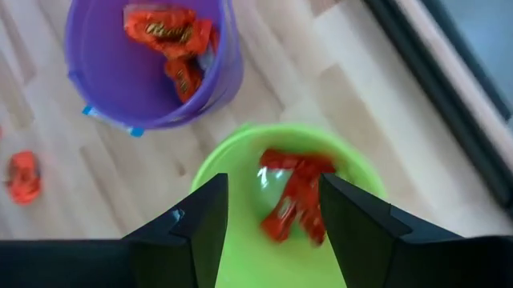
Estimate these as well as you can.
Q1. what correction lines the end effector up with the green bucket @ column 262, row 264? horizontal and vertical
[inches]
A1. 0.1 left and 5.4 down

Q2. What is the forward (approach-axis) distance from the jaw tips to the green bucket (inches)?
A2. 3.7

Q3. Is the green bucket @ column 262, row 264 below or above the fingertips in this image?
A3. below

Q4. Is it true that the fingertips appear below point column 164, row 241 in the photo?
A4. no

